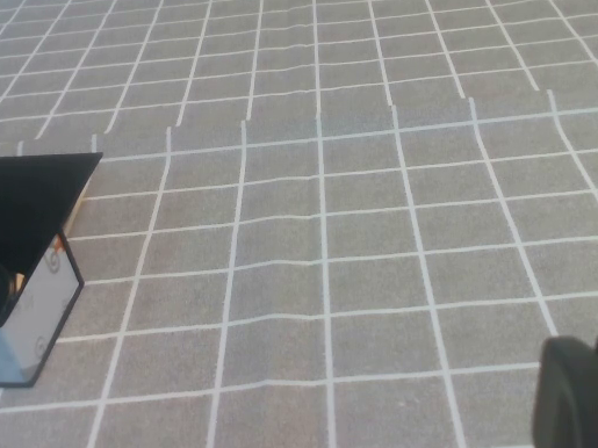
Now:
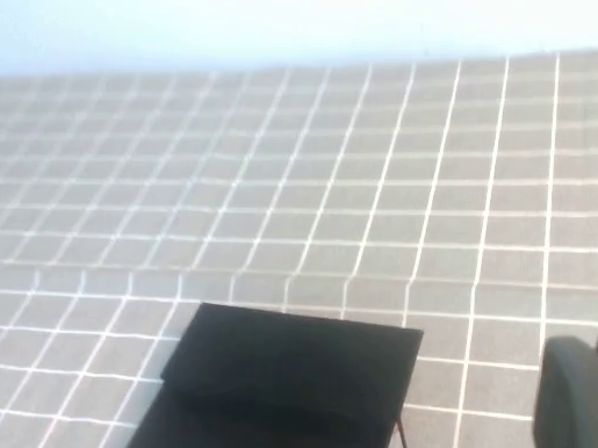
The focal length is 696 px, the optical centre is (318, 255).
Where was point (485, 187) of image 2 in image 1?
[191, 60]
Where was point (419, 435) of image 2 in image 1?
[99, 260]
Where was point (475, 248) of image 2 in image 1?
[177, 104]
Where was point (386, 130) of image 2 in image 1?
[86, 32]
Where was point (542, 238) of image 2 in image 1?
[247, 89]
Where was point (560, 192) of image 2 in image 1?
[265, 56]
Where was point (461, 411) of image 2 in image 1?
[151, 232]
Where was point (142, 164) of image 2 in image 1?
out of view
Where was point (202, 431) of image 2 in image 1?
out of view
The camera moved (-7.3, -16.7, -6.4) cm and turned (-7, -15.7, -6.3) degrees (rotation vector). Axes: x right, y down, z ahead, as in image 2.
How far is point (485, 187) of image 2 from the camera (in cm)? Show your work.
Same point in image 1: (191, 60)
Lens distortion: small
Without the rotation = (191, 60) rotated by (7, 15.7, 6.3) degrees = (410, -36)
Parallax in y = -36 - 187 = -223 px
Pixels from centre = -36 - 255 = -291 px
Depth = (focal length * move down - pixels from centre * move ahead) / parallax = (696 * (-16.7) - (-291) * (-6.4)) / (-223) = (-11623.2 - 1862.4) / (-223) = -13485.6 / (-223) = 60.5 cm
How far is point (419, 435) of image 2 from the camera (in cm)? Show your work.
Same point in image 1: (99, 260)
Lens distortion: small
Without the rotation = (99, 260) rotated by (7, 15.7, 6.3) degrees = (301, 163)
Parallax in y = 163 - 435 = -272 px
Pixels from centre = 163 - 255 = -92 px
Depth = (focal length * move down - pixels from centre * move ahead) / parallax = (696 * (-16.7) - (-92) * (-6.4)) / (-272) = (-11623.2 - 588.8) / (-272) = -12212 / (-272) = 44.9 cm
